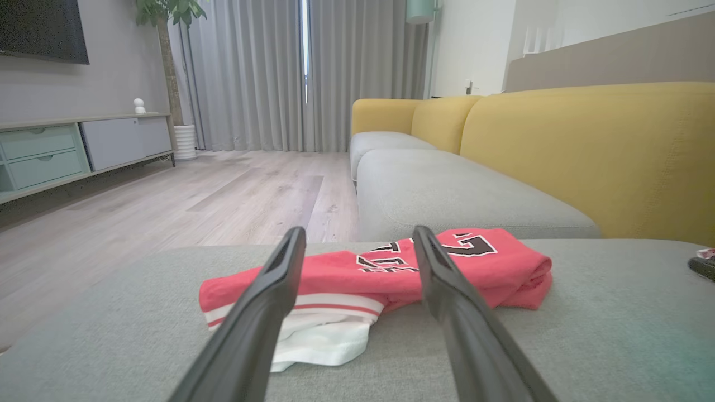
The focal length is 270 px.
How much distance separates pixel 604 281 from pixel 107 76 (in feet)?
10.614

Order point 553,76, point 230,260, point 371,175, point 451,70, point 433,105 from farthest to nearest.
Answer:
point 451,70, point 433,105, point 553,76, point 371,175, point 230,260

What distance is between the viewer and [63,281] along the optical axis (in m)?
0.907

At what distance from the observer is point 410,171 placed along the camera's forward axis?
3.284 ft

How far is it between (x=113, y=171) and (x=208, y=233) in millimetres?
1893

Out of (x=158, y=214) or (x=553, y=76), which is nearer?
(x=553, y=76)

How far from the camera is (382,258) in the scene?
316 mm

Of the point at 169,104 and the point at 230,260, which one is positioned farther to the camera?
the point at 169,104

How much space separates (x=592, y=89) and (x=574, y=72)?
0.514 m

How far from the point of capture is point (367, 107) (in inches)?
106.08

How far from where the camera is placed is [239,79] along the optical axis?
3.290 meters

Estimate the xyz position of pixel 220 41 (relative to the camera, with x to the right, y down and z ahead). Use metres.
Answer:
(-1.614, -2.043, 3.141)

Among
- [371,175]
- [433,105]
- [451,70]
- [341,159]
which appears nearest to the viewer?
[371,175]

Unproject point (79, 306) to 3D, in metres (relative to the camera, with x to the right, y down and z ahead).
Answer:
(-0.318, 0.105, 0.296)

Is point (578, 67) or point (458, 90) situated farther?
point (458, 90)

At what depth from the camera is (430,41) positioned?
3145mm

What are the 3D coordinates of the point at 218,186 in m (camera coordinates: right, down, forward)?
(-1.034, -0.207, 2.018)

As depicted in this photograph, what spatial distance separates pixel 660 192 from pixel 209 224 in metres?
1.655

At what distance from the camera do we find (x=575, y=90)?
2.844 feet

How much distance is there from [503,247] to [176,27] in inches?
163.79

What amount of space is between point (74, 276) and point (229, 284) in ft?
3.819

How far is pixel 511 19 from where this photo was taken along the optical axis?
158.8cm

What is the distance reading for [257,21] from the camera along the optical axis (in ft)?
10.138
